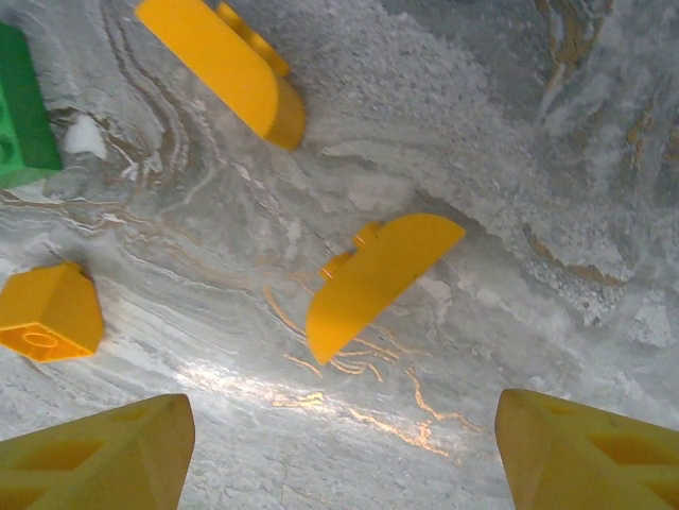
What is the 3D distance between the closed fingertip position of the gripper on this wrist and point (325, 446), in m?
0.093

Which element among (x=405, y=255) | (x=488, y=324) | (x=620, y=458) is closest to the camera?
(x=620, y=458)

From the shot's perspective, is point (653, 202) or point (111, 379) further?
point (111, 379)

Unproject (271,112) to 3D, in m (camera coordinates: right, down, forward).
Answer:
(-0.022, -0.046, 0.132)

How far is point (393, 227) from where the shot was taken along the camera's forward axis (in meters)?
0.135

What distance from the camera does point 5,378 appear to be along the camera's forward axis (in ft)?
0.672

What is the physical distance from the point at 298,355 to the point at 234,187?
0.244 feet

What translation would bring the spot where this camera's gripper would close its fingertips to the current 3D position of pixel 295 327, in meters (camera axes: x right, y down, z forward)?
(-0.020, -0.006, 0.078)

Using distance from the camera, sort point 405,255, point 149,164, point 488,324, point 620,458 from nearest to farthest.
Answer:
point 620,458
point 405,255
point 488,324
point 149,164

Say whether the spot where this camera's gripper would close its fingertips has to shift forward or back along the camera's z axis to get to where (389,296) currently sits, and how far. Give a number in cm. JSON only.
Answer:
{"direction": "forward", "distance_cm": 3.8}

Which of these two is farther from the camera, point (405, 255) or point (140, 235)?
point (140, 235)

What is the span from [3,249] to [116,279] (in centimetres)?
6.3

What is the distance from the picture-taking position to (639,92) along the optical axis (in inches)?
5.46

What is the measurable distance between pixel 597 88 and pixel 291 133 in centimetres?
10.8

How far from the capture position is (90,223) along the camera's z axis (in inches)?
7.34

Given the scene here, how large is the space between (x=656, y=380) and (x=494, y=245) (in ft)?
0.243

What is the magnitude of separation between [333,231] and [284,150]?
0.124 ft

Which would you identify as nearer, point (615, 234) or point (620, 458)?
point (620, 458)

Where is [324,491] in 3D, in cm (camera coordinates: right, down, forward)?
(-0.7, 10.1, 17.6)

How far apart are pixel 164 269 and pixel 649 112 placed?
194 millimetres

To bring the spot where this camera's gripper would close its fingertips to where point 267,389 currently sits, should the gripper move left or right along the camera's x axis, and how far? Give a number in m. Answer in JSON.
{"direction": "left", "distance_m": 0.032}

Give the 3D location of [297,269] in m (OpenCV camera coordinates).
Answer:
(-0.018, 0.006, 0.169)

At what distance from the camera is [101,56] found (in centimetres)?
17.7

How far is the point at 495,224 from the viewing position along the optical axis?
15.2cm

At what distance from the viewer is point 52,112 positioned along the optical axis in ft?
0.606

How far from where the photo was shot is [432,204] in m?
0.156

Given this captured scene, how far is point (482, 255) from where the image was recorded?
15.4 cm
